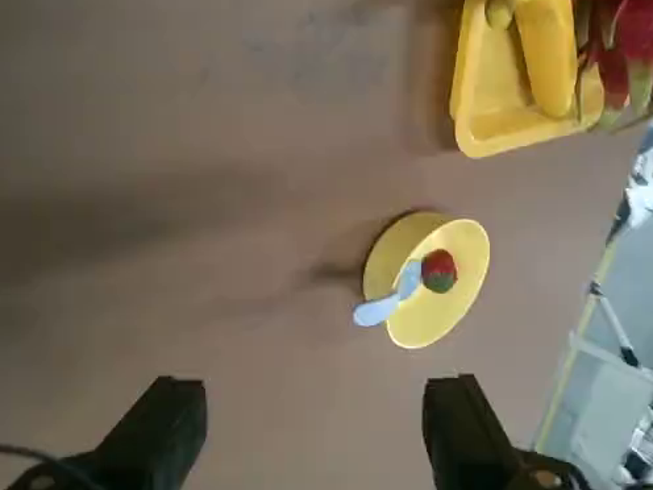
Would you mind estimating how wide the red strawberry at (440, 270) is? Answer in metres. The breadth of the red strawberry at (440, 270) is about 0.032 metres.
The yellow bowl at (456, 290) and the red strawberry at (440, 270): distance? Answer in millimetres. As the crow flies, the yellow bowl at (456, 290) to the red strawberry at (440, 270) is 30 millimetres.
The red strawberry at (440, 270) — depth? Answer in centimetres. The distance between the lens and the red strawberry at (440, 270) is 44.3 centimetres.
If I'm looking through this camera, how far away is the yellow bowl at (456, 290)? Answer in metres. The yellow bowl at (456, 290) has a depth from the camera of 0.458 metres.
